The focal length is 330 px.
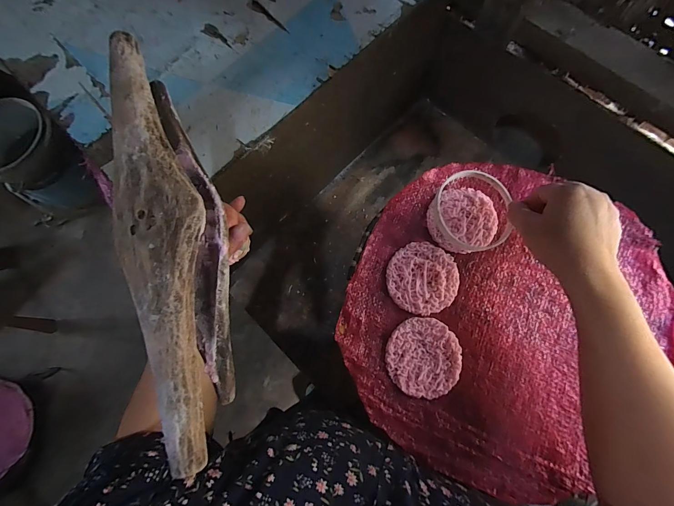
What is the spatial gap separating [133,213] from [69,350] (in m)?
1.504

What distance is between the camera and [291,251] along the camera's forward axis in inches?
23.85

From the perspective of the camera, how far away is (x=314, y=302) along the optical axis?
0.587 metres

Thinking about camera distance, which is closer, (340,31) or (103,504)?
(103,504)

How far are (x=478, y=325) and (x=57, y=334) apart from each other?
5.312 feet

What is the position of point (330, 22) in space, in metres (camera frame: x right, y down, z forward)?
(-0.009, -0.306, 0.441)

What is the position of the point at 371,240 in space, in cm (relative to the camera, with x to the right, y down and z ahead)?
(4.0, -1.4, 38.2)

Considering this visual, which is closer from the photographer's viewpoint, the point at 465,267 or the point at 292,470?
the point at 292,470

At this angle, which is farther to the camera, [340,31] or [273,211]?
[273,211]

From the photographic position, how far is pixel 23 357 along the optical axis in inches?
49.88

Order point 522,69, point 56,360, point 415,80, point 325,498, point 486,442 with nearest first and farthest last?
point 325,498
point 486,442
point 522,69
point 415,80
point 56,360

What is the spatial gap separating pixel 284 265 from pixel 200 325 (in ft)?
1.169

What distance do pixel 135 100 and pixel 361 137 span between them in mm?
439

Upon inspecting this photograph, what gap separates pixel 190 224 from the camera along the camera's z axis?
22.6 centimetres

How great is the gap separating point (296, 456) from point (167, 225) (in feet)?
0.678

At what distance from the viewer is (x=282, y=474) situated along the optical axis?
0.249 m

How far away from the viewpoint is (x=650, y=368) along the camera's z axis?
233mm

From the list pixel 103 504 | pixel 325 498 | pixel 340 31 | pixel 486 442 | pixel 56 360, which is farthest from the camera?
pixel 56 360

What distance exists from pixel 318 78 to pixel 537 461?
1.569 ft

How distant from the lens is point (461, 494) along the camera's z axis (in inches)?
11.46

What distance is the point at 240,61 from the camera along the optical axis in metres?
0.434

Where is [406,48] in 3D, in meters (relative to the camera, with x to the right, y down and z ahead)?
(0.104, -0.304, 0.494)

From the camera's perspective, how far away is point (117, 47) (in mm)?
251
